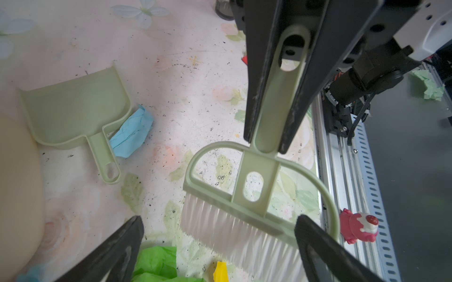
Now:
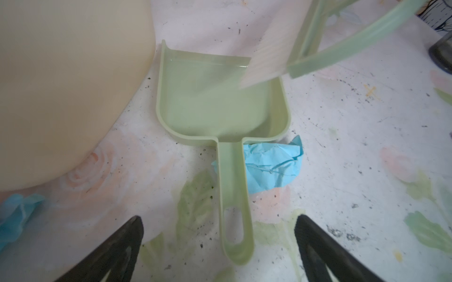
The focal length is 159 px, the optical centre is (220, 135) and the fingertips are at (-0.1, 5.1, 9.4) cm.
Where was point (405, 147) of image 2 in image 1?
[223, 81]
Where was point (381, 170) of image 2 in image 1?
[216, 102]
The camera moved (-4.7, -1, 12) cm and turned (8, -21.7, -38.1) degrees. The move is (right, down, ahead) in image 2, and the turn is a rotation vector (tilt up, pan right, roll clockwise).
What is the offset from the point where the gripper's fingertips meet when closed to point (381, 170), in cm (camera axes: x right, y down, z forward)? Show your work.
Match in image 1: (216, 102)
Lens distortion: small
Without the rotation = (216, 102) rotated by (-8, 21.7, 38.1) degrees = (290, 147)
Shift in x = 290 − 381 = -91 px
Pixels from centre = 290 − 220 = 70 px
Depth = (focal length × move right − pixels from centre × move ahead) / shift = (159 × (-4.7) − 70 × 12) / (-91) = (-747.3 − 840) / (-91) = -1587.3 / (-91) = 17.4 cm
Right of the camera ≈ 17.7 cm
Down from the camera ≈ 3.6 cm
From the fingertips = (right, down, depth) − fingertips = (17.7, 3.6, 17.4) − (-0.1, 5.1, 9.4) = (17.8, -1.5, 8.0) cm
Between the fingers? no
